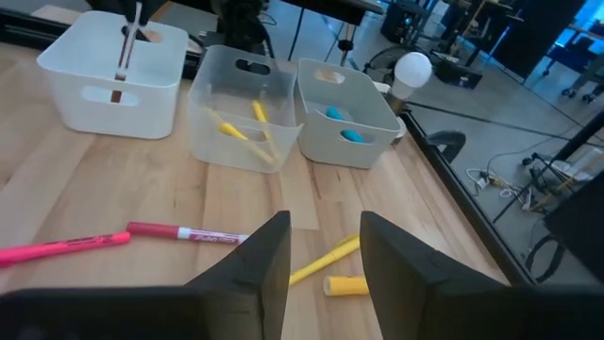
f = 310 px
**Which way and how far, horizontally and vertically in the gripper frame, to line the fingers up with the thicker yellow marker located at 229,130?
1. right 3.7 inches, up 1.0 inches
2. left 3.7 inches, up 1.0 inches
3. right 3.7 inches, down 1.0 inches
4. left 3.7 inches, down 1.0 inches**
4

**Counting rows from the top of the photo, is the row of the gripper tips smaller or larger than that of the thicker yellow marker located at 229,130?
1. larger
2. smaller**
1

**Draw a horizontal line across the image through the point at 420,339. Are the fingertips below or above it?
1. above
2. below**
1

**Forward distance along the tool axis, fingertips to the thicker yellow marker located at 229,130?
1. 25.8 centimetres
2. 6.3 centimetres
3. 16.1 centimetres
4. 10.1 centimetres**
1

